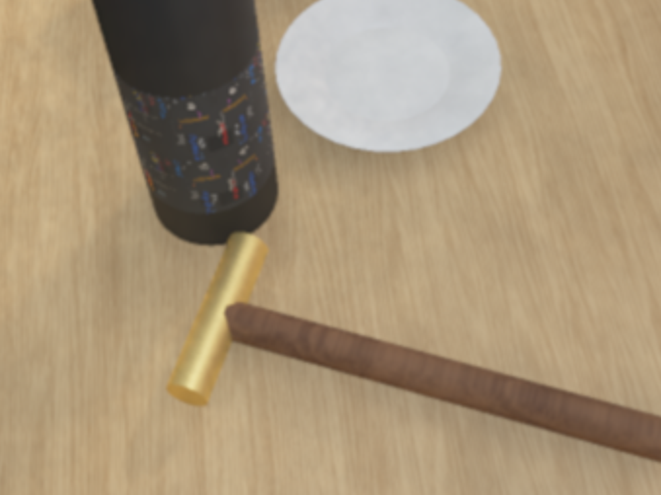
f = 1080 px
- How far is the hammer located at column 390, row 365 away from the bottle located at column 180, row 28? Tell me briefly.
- Around 235 millimetres.
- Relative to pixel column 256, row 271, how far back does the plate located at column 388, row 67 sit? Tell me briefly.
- by 103 millimetres
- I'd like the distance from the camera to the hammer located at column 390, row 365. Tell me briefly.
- About 641 millimetres from the camera.
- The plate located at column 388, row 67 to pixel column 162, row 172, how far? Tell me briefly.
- Best guess: 217 millimetres.
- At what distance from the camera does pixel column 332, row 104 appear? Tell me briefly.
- Roughly 768 millimetres.
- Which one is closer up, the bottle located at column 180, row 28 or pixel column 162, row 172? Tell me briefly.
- The bottle located at column 180, row 28, it seems.
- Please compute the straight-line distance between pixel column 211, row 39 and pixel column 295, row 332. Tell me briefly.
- Around 191 millimetres, point to point.
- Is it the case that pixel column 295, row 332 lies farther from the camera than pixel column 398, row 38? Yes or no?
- no
